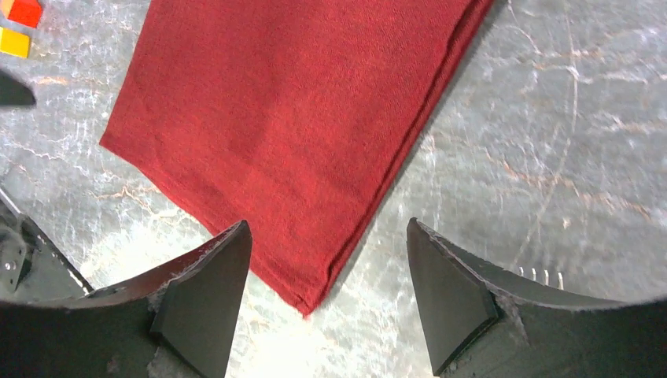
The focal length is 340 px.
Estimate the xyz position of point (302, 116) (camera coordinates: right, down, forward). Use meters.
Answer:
(-0.020, -0.049, 0.226)

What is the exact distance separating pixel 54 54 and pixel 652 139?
518mm

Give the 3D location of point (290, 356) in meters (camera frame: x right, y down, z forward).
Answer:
(-0.028, 0.115, 0.234)

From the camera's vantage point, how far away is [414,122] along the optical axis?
0.622 ft

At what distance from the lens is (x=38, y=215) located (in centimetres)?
38.7

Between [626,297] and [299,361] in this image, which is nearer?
[626,297]

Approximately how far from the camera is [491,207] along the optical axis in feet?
0.586

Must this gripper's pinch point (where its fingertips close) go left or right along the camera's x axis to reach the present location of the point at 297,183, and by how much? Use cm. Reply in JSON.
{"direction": "left", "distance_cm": 2.1}

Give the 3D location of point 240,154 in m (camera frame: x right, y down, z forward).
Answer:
(-0.067, -0.026, 0.250)

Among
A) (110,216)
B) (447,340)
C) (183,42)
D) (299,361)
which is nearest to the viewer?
(447,340)

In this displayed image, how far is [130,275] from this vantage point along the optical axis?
312 mm

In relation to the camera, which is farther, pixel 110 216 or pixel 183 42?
pixel 110 216

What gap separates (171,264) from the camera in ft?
0.316

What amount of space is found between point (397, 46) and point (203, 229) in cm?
19.6

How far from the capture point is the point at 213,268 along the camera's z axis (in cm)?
10.1

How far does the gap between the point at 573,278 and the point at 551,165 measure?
5.5cm

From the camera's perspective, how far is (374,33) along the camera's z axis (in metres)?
0.204

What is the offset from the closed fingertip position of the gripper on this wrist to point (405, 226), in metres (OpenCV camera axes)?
(0.045, 0.004, 0.049)

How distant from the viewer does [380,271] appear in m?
0.206

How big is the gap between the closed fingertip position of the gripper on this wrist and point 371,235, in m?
0.065

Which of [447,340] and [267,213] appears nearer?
[447,340]

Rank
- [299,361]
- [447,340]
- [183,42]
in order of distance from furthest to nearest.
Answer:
1. [183,42]
2. [299,361]
3. [447,340]

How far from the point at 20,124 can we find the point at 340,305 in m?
0.451

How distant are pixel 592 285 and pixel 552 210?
0.038 meters

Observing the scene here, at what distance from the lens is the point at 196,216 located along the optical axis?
0.266 m

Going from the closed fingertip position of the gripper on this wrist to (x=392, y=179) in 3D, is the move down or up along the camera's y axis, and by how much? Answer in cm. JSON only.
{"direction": "up", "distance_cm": 2.3}

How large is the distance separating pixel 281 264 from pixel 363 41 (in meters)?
0.152
